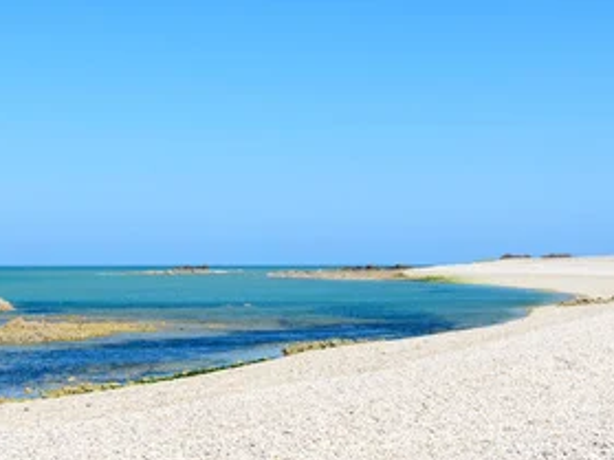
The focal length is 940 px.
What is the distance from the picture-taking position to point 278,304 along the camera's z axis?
61188 mm

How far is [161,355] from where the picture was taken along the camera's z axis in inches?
1238

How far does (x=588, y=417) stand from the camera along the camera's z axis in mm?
13286

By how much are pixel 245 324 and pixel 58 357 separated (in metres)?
13.8

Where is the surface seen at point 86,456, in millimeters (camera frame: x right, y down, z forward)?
(-3091, 3203, 13293)

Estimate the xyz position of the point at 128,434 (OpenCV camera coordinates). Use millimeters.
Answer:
(-2760, 3190, 14637)

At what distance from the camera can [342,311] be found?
52.7 meters

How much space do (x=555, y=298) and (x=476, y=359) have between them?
134 feet

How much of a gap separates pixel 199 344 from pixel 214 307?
24076 mm

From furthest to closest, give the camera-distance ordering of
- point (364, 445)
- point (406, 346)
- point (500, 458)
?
point (406, 346) > point (364, 445) > point (500, 458)

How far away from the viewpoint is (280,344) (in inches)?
1346

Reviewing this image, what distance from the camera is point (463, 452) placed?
11908 mm

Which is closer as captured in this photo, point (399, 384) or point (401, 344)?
point (399, 384)

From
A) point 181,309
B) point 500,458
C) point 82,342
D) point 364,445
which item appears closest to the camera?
point 500,458

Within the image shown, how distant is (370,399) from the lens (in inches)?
641

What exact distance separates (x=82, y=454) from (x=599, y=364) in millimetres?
10104

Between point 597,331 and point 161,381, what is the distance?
435 inches

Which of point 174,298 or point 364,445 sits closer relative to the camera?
point 364,445

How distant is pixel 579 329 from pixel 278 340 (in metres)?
14.4

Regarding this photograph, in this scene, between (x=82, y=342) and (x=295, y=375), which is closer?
(x=295, y=375)

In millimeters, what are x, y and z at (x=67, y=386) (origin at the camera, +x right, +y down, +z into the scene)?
(-6186, 4063, 24506)

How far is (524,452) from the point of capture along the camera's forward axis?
11212 millimetres

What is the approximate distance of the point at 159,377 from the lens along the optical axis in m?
25.3
